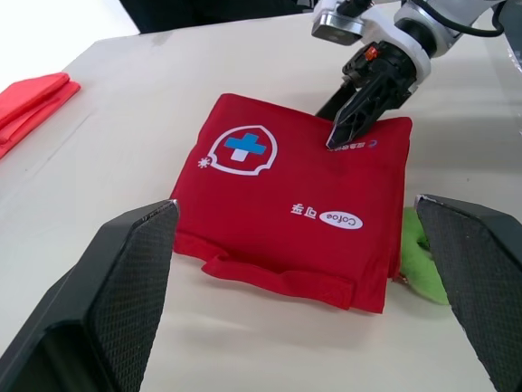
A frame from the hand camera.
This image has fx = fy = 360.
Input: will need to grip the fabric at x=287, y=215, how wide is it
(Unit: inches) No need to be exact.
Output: Probably around 7 inches.
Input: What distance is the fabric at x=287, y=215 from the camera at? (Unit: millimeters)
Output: 257 millimeters or so.
